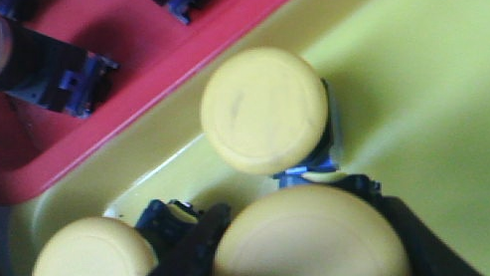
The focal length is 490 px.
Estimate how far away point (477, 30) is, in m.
0.207
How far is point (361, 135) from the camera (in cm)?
20.9
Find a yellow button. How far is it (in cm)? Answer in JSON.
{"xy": [265, 106], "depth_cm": 14.2}
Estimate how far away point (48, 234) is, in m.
0.202
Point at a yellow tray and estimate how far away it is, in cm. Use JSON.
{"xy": [461, 36], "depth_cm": 20.8}
